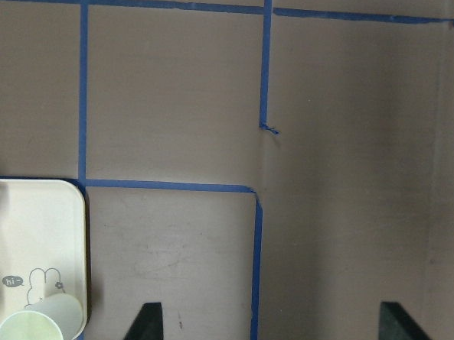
How far apart are the fingertips and the white cup at (x=36, y=335), in cm? Reply in plain English.
40.9 cm, roughly.
